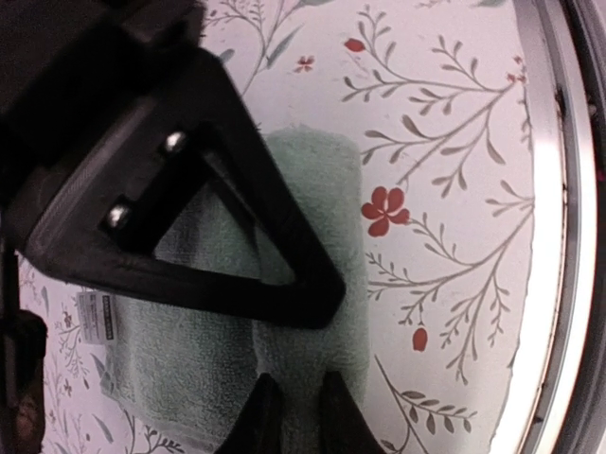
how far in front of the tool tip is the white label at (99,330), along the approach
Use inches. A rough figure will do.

2

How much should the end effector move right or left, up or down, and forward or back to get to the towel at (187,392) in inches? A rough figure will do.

2 to the left, 2 down and 1 forward

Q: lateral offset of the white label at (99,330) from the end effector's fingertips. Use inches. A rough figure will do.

4 to the left

